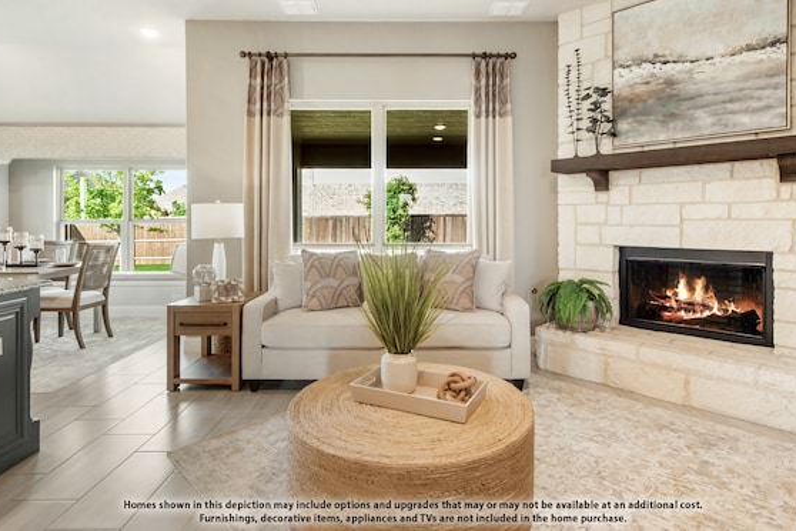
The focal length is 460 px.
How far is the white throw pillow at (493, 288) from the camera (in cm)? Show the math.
Edges: (493, 260), (493, 311)
Actual size ≈ 36.7 cm
Size in pixels = 311 - 260 = 51 px
Distance from the camera = focal length · actual size / size in pixels = 460 · 36.7 / 51 = 331.0 cm
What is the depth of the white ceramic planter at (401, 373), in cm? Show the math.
Edges: (398, 354), (398, 392)
Actual size ≈ 14.8 cm
Size in pixels = 392 - 354 = 38 px
Distance from the camera = focal length · actual size / size in pixels = 460 · 14.8 / 38 = 179.2 cm
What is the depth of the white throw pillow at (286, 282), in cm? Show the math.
Edges: (283, 260), (283, 311)
Actual size ≈ 37.0 cm
Size in pixels = 311 - 260 = 51 px
Distance from the camera = focal length · actual size / size in pixels = 460 · 37.0 / 51 = 333.7 cm
